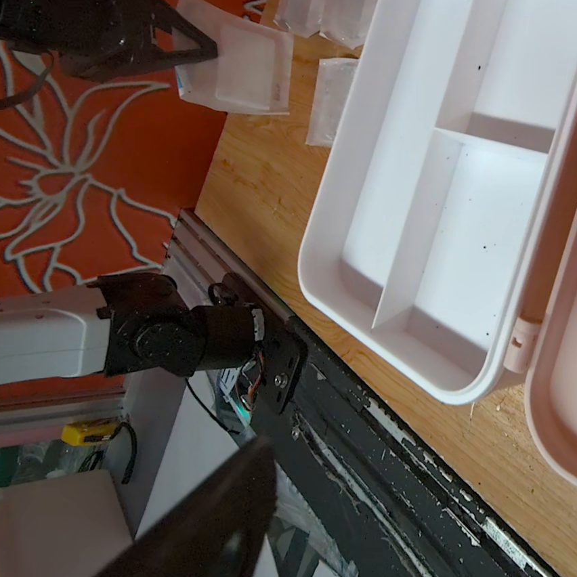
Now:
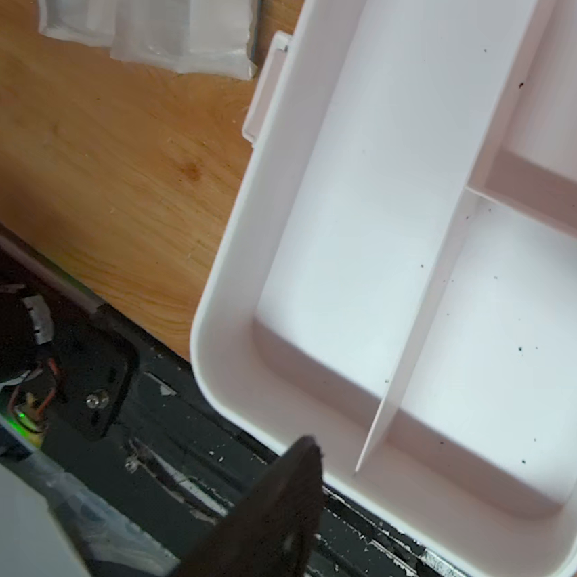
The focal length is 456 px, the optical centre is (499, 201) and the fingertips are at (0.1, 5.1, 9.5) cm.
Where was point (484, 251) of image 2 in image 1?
[464, 182]
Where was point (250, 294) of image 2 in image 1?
[337, 241]
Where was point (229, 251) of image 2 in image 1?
[317, 212]
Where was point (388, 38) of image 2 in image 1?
[411, 69]
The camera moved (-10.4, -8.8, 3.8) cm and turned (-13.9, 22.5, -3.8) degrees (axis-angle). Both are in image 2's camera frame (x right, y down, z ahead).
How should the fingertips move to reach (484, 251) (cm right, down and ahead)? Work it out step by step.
In image 1: (464, 182)
Lens distortion: small
Without the rotation = (464, 182) rotated by (13.9, -22.5, 3.8) degrees = (266, 47)
Shift in x = 266 - 484 = -218 px
Pixels from centre = 266 - 499 = -233 px
Depth = (focal length * move right - pixels from centre * move ahead) / shift = (456 * (-10.4) - (-233) * 3.8) / (-218) = (-4742.4 - (-885.4)) / (-218) = -3857 / (-218) = 17.7 cm
Right of the camera = (x - centre x) * depth / focal length = (484 - 499) * 17.7 / 456 = -0.6 cm
Down from the camera = (y - centre y) * depth / focal length = (251 - 201) * 17.7 / 456 = 1.9 cm
Offset = (right, down, depth) - fingertips = (-0.6, 1.9, 17.7) - (0.1, 5.1, 9.5) = (-0.7, -3.2, 8.2) cm
Between the fingers? no
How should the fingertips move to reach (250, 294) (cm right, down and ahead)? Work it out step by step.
In image 1: (337, 241)
Lens distortion: small
Without the rotation = (337, 241) rotated by (13.9, -22.5, 3.8) degrees = (84, 103)
Shift in y = 103 - 294 = -191 px
Pixels from centre = 103 - 201 = -98 px
Depth = (focal length * move down - pixels from centre * move ahead) / shift = (456 * (-8.8) - (-98) * 3.8) / (-191) = (-4012.8 - (-372.4)) / (-191) = -3640.4 / (-191) = 19.1 cm
Right of the camera: about -10.5 cm
Down from the camera: about 3.7 cm
Offset = (right, down, depth) - fingertips = (-10.5, 3.7, 19.1) - (0.1, 5.1, 9.5) = (-10.6, -1.4, 9.6) cm
Between the fingers? no
